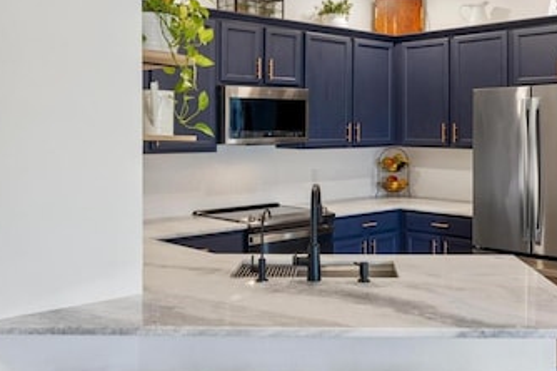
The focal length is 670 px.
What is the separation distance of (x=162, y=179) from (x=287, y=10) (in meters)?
1.68

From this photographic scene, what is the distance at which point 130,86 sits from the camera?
2261 mm

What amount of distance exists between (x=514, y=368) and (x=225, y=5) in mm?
3204

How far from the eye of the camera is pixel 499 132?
4.19 metres

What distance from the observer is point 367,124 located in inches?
206

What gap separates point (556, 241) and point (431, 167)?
1.72 meters

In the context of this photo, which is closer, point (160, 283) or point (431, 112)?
point (160, 283)

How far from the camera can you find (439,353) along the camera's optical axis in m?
2.24

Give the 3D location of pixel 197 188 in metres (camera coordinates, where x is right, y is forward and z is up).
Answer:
(-0.55, 4.65, -0.01)

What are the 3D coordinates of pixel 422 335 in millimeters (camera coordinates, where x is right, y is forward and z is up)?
(404, 1877, -414)

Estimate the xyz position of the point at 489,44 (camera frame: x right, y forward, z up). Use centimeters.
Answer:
(153, 468, 102)

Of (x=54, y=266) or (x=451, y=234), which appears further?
(x=451, y=234)

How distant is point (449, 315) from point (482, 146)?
2514mm

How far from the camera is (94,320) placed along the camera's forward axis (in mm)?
2076

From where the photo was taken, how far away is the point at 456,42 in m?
4.92

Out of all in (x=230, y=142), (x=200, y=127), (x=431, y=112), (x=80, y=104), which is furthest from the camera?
(x=431, y=112)

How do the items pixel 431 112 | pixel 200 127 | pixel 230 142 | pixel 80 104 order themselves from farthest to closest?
pixel 431 112, pixel 230 142, pixel 200 127, pixel 80 104

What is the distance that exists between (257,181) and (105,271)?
2739 millimetres

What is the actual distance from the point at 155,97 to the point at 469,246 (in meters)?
2.92

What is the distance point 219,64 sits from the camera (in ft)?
14.0

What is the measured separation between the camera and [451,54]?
4.96m

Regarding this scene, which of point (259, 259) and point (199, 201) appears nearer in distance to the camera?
point (259, 259)

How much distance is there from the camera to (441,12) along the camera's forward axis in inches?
212
